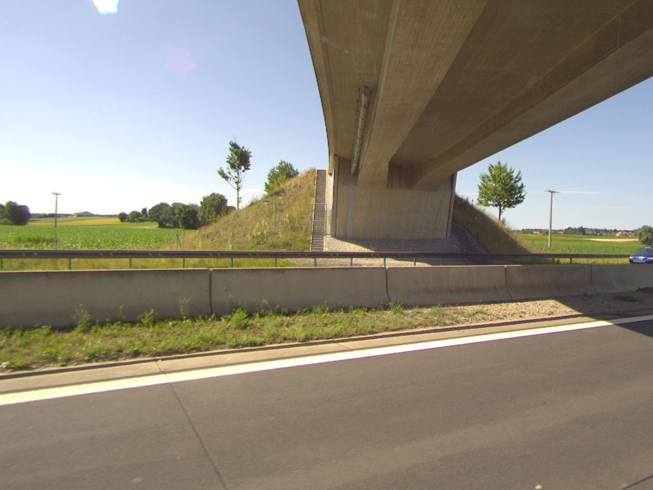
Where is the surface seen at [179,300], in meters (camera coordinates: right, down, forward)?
(-2.29, 0.84, 7.13)

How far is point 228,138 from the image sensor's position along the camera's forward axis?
37087 millimetres

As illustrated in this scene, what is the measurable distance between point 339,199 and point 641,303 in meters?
21.6

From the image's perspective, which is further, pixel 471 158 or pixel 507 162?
pixel 507 162

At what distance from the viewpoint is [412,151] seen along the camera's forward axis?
28145 mm

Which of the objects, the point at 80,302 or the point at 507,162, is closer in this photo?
the point at 80,302

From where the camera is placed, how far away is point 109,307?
668 centimetres

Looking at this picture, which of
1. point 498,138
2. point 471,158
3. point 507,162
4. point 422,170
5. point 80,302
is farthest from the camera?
point 507,162

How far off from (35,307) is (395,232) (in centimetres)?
2927

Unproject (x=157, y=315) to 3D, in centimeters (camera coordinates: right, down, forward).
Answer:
(-254, 102, 686)

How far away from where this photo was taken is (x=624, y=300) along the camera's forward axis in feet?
36.7

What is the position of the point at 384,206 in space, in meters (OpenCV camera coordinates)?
(4.30, -2.71, 32.77)

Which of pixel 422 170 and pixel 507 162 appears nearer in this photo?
pixel 422 170

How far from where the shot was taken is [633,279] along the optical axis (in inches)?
521

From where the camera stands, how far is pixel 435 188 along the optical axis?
34.4m

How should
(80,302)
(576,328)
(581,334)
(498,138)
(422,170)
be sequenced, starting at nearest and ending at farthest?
(80,302) < (581,334) < (576,328) < (498,138) < (422,170)

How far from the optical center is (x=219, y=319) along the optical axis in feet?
23.2

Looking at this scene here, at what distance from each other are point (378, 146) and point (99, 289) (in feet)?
55.3

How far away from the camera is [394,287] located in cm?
909

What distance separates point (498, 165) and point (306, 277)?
38.7m

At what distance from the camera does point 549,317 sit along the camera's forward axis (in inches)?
352

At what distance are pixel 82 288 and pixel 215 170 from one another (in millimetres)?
31397

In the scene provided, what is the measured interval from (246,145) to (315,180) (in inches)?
248
